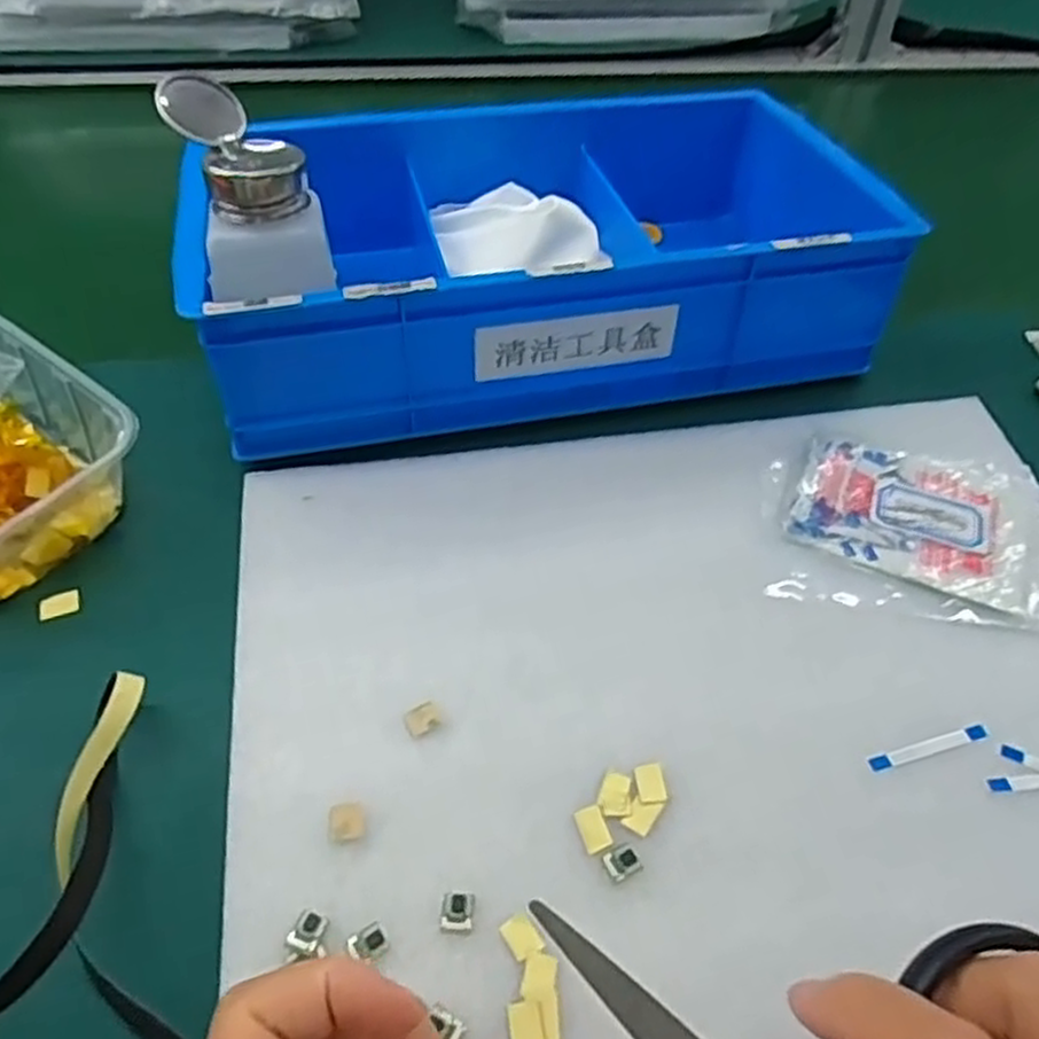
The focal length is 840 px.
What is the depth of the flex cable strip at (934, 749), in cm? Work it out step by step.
Edge pixels: (868, 767), (987, 730)
True size ~ 4.7 cm
Size in pixels = sqrt((987 - 868)**2 + (767 - 730)**2) = 125 px
Distance = focal length * true size / size in pixels = 840 * 4.7 / 125 = 31.6 cm
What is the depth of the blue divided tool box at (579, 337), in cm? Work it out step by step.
Edge pixels: (172, 303), (902, 199)
True size ~ 40.8 cm
Size in pixels = sqrt((902 - 172)**2 + (303 - 199)**2) = 737 px
Distance = focal length * true size / size in pixels = 840 * 40.8 / 737 = 46.5 cm
